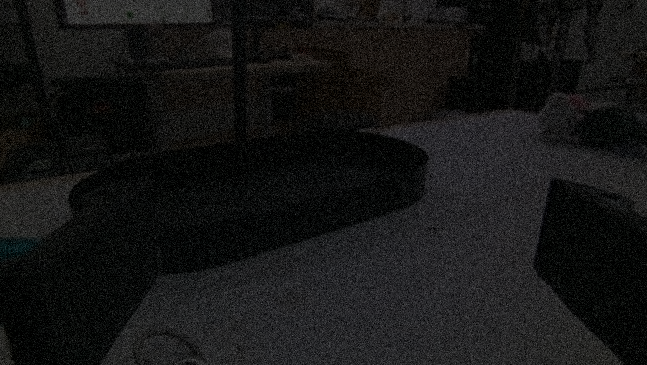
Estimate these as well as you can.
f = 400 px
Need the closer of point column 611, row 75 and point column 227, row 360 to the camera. point column 227, row 360
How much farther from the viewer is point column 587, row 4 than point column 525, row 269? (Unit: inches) 114.5
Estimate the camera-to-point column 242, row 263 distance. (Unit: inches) 9.6
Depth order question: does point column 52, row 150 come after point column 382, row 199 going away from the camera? Yep
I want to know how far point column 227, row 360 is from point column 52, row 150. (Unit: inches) 62.8
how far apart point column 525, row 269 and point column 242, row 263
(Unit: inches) 6.8
